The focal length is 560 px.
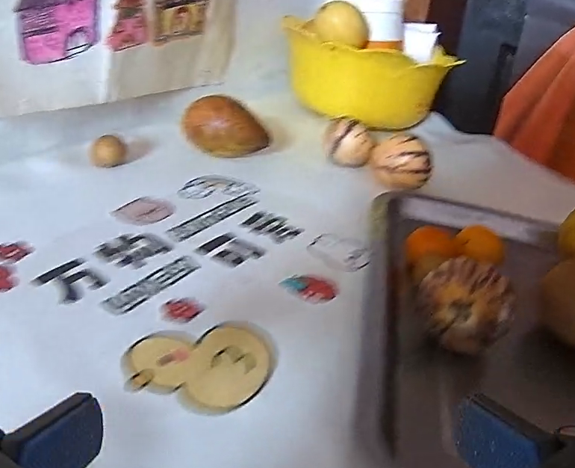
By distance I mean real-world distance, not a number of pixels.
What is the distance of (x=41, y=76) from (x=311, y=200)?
0.228 m

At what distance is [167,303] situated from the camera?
0.905ft

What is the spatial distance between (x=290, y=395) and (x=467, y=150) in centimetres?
47.2

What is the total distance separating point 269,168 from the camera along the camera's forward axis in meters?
0.463

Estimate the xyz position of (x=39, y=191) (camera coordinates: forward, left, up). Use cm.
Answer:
(35.8, 17.1, 3.1)

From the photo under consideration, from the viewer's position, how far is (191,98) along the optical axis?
55.7cm

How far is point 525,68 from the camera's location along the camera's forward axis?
833 mm

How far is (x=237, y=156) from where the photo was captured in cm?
47.4

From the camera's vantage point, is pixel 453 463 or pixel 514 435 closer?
pixel 514 435

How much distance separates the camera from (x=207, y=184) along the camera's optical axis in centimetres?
41.6

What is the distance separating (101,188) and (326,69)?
295 mm

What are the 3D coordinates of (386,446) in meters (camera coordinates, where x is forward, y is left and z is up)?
(0.204, -0.039, -0.083)

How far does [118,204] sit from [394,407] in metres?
0.227

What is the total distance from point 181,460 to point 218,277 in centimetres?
13.0

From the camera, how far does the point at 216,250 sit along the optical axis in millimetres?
331

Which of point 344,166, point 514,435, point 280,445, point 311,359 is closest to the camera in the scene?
point 514,435

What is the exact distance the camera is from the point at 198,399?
0.220 meters

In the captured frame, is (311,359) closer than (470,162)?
Yes

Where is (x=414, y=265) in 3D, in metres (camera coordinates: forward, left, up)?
(0.336, -0.078, -0.019)

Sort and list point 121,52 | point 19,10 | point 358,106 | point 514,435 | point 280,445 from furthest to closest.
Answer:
point 358,106
point 121,52
point 19,10
point 280,445
point 514,435

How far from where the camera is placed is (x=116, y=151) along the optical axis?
410 mm

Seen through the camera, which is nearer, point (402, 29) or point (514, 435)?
point (514, 435)

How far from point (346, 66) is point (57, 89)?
29.4cm
